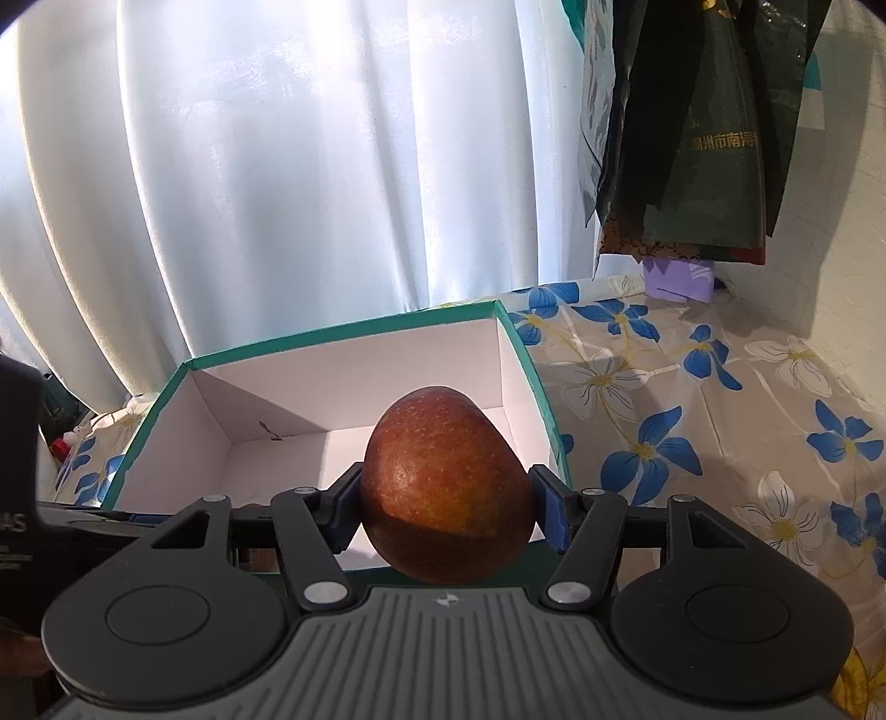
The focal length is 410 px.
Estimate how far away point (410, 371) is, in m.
0.341
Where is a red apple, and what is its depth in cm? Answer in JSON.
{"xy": [444, 488], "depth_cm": 10.3}
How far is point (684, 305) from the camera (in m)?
0.467
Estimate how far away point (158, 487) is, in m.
0.254
